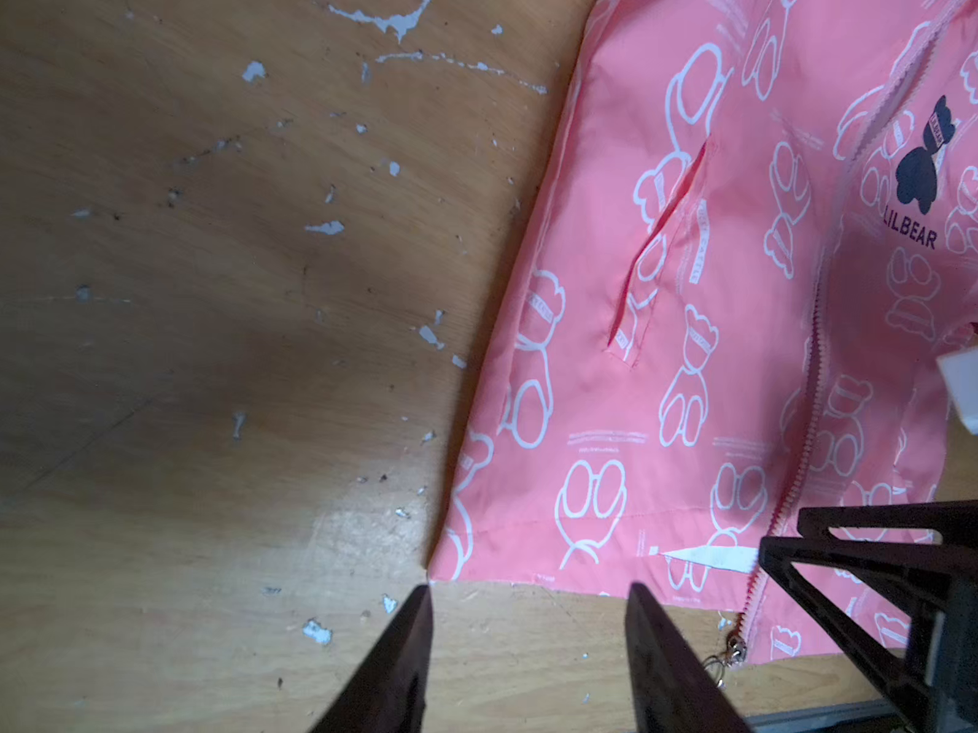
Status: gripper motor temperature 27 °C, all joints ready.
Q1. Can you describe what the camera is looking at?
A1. A pink jacket with white cartoon outlines printed on it is lying on a worn wooden surface with chipped patches. Dark gripper fingers reach in from the bottom, and another black claw-like tool is at the lower right.

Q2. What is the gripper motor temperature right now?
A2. The gripper motor is at 27 °C.

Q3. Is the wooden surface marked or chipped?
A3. Yes, in many spots.

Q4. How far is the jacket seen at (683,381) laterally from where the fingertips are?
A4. 3.3 inches to the right.

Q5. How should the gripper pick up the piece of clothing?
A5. Pinch a fold of the fabric away from the zipper and lift it gently so it doesn't snag.

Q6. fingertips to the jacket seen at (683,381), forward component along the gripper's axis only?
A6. 4.5 inches.

